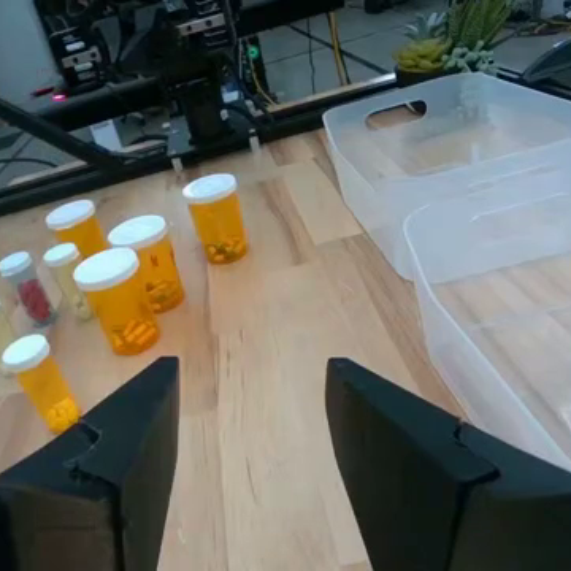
The small medicine bottle near 107,275 measures 3.7cm across.
The object referred to as the small medicine bottle near 107,275 is roughly 7.4cm long.
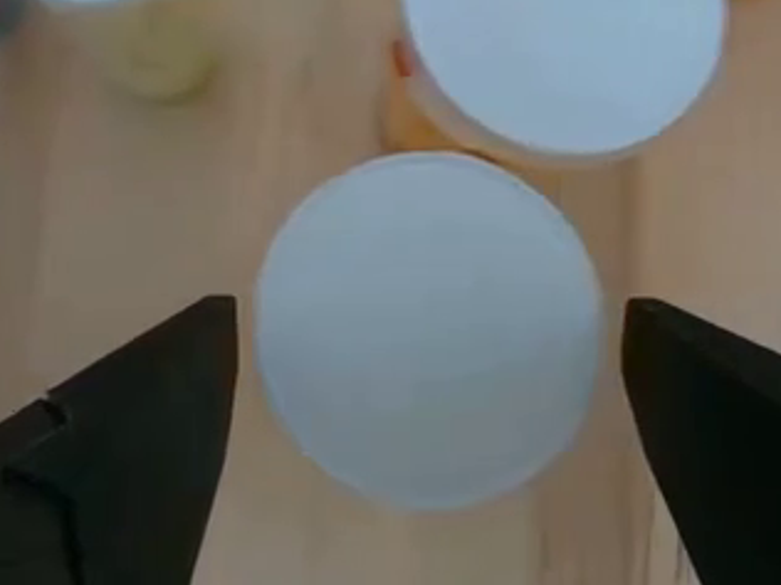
The white cap near 428,294 measures 4.4cm across.
